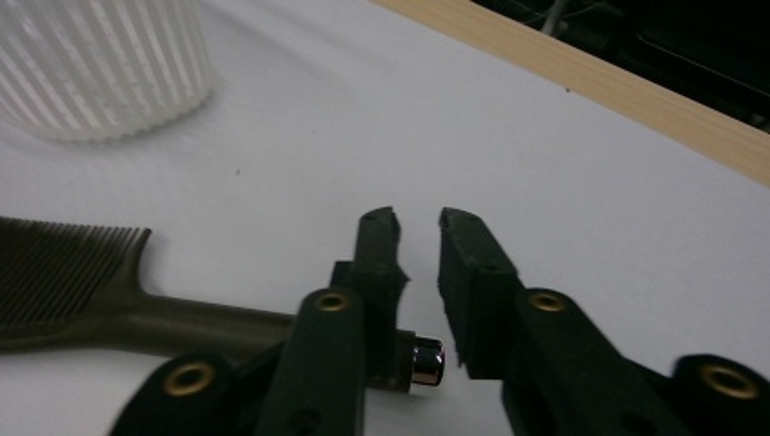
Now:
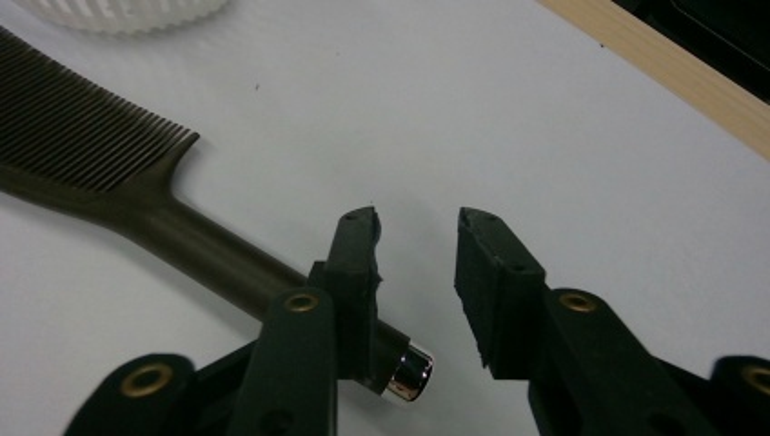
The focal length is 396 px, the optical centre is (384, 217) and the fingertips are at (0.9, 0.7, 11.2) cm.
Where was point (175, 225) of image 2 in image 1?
[161, 315]
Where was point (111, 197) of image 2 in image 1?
[84, 315]
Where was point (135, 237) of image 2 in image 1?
[121, 344]
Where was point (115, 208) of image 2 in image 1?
[92, 323]
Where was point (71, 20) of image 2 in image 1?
[62, 134]
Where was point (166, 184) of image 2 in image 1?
[135, 283]
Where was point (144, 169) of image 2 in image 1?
[108, 279]
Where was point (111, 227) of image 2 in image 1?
[94, 346]
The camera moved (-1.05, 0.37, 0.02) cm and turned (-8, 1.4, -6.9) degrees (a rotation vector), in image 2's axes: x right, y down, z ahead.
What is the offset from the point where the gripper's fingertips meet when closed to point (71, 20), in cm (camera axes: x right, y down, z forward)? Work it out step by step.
In image 1: (62, 134)
Lens distortion: small
Without the rotation = (62, 134) rotated by (8, -1.4, 6.9) degrees = (46, 30)
Parallax in x = 46 - 71 = -25 px
Pixels from centre = 46 - 384 = -338 px
Depth = (focal length * move right - pixels from centre * move ahead) / parallax = (396 * (-1.05) - (-338) * 0.02) / (-25) = (-415.8 - (-6.76)) / (-25) = -409.04 / (-25) = 16.4 cm
Right of the camera = (x - centre x) * depth / focal length = (71 - 384) * 16.4 / 396 = -13.0 cm
Down from the camera = (y - centre y) * depth / focal length = (20 - 217) * 16.4 / 396 = -8.2 cm
From the fingertips = (right, down, depth) - fingertips = (-13.0, -8.2, 16.4) - (0.9, 0.7, 11.2) = (-13.9, -8.9, 5.2) cm
Between the fingers? no
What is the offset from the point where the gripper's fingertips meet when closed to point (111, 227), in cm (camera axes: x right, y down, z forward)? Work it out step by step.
In image 1: (94, 346)
Lens distortion: small
Without the rotation = (94, 346) rotated by (8, -1.4, 6.9) degrees = (78, 254)
Parallax in x = 78 - 111 = -33 px
Pixels from centre = 78 - 384 = -306 px
Depth = (focal length * move right - pixels from centre * move ahead) / parallax = (396 * (-1.05) - (-306) * 0.02) / (-33) = (-415.8 - (-6.12)) / (-33) = -409.68 / (-33) = 12.4 cm
Right of the camera = (x - centre x) * depth / focal length = (111 - 384) * 12.4 / 396 = -8.5 cm
Down from the camera = (y - centre y) * depth / focal length = (227 - 217) * 12.4 / 396 = 0.3 cm
From the fingertips = (right, down, depth) - fingertips = (-8.5, 0.3, 12.4) - (0.9, 0.7, 11.2) = (-9.4, -0.4, 1.2) cm
Between the fingers? no
